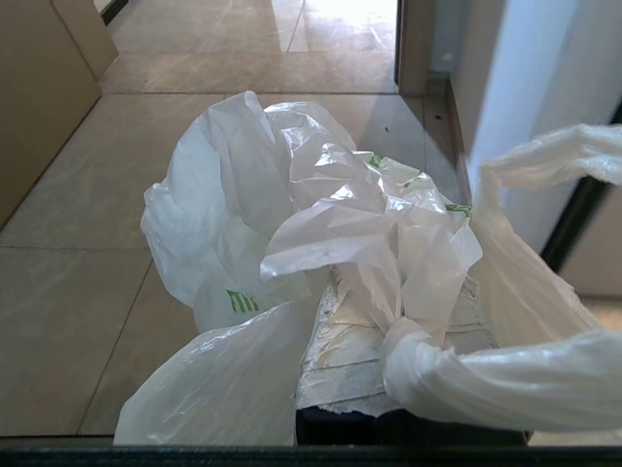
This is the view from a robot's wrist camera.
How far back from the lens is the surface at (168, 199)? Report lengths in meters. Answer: About 0.216 meters.
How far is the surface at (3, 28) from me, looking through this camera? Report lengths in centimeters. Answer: Around 106.5 centimeters.
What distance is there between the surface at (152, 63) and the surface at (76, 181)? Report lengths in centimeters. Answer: Best guess: 58.3 centimeters.
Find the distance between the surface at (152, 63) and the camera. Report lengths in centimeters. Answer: It's 150.9 centimeters away.
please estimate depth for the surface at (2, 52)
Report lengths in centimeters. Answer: Depth: 106.1 centimeters.
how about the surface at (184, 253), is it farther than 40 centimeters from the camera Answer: Nope.
